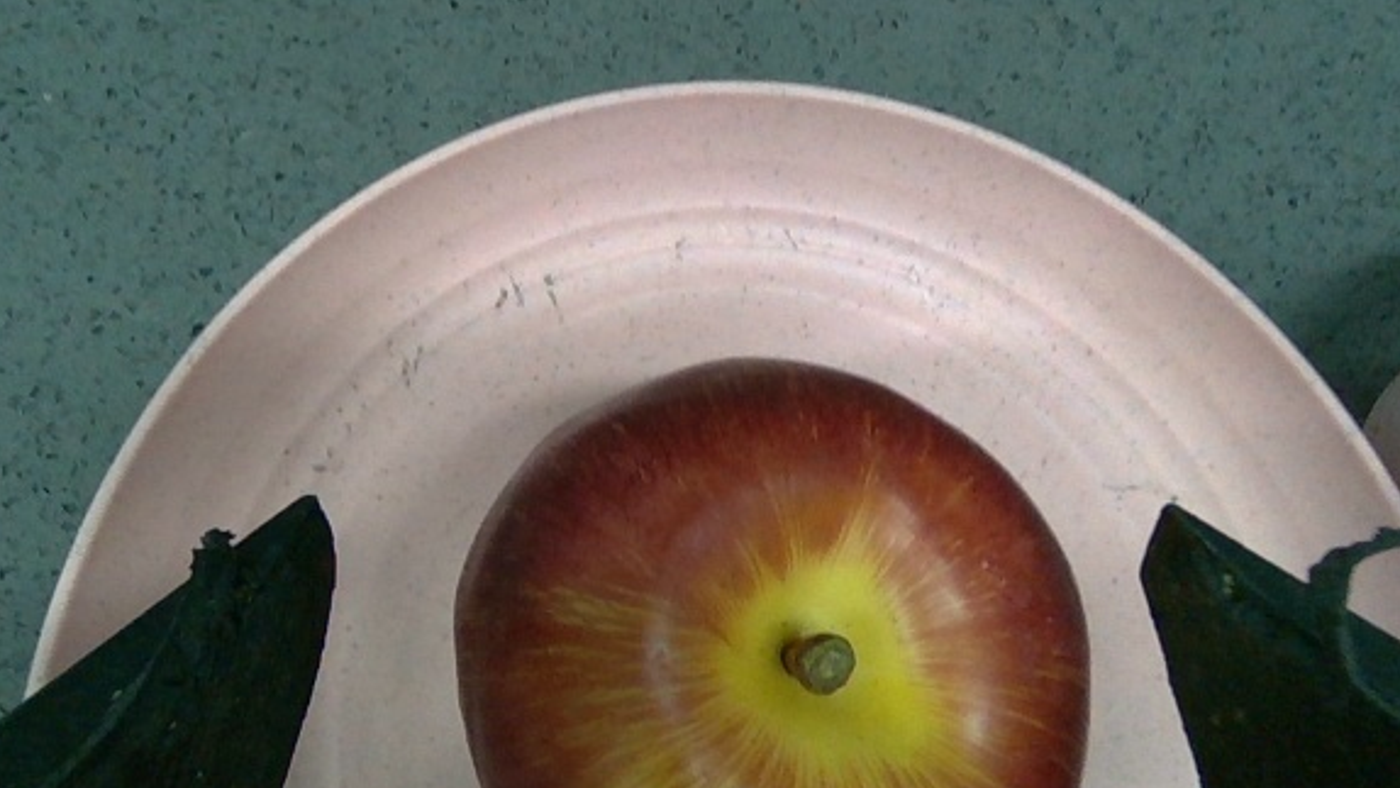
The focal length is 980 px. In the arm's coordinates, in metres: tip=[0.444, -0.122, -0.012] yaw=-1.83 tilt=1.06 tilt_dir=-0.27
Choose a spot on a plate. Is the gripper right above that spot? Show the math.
Plate: pixel (589, 247)
Spot straight below the gripper: (737, 539)
Error right in the image: about -0.018 m
Error up in the image: about 0.077 m
Image right, in the arm's axes = (cos(yaw), sin(yaw)) = (cos(-1.83), sin(-1.83)) = (-0.256, -0.967)
Image up, in the arm's axes = (-sin(yaw), cos(yaw)) = (0.967, -0.256)
Move = error right * image right + error up * image up = -0.018 * (-0.256, -0.967) + 0.077 * (0.967, -0.256) = (0.079, -0.002) m
New position = tip + move = (0.444, -0.122) + (0.079, -0.002) = (0.523, -0.124) m
Length of the move = sqrt(0.079^2 + (-0.002)^2) = 0.079 m
Lined up (within 0.02 m)? 0.079 >= 0.02, so no
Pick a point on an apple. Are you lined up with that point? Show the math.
Apple: pixel (774, 664)
Spot straight below the gripper: (737, 539)
Error right in the image: about 0.004 m
Error up in the image: about -0.012 m
Image right, in the arm's axes = (cos(yaw), sin(yaw)) = (cos(-1.83), sin(-1.83)) = (-0.256, -0.967)
Image up, in the arm's axes = (-sin(yaw), cos(yaw)) = (0.967, -0.256)
Move = error right * image right + error up * image up = 0.004 * (-0.256, -0.967) + (-0.012) * (0.967, -0.256) = (-0.013, -0.001) m
New position = tip + move = (0.444, -0.122) + (-0.013, -0.001) = (0.431, -0.123) m
Length of the move = sqrt((-0.013)^2 + (-0.001)^2) = 0.013 m
Lined up (within 0.02 m)? 0.013 < 0.02, so yes
